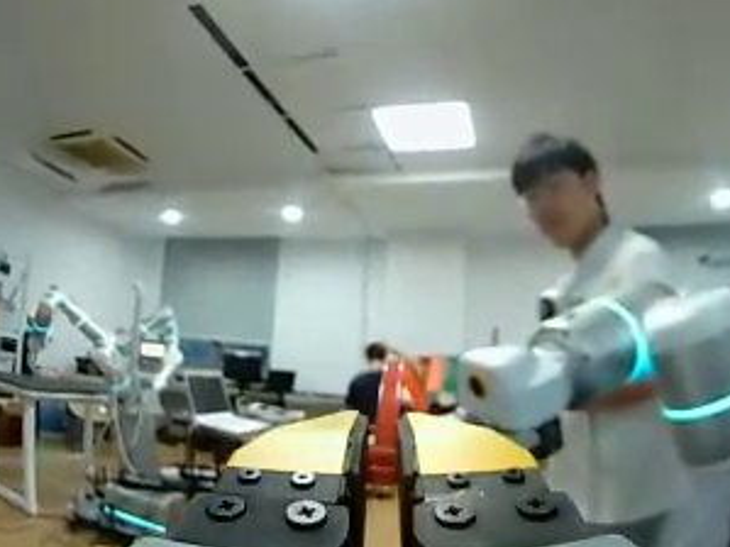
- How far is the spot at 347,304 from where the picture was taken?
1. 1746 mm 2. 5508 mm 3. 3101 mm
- 2
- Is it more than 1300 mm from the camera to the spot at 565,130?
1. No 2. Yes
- 2
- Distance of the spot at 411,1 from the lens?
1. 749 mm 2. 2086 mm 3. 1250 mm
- 2
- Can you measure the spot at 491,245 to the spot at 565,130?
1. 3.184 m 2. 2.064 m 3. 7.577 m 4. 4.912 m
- 2
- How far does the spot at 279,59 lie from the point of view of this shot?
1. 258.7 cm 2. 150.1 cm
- 1
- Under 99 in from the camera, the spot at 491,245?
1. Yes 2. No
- 2
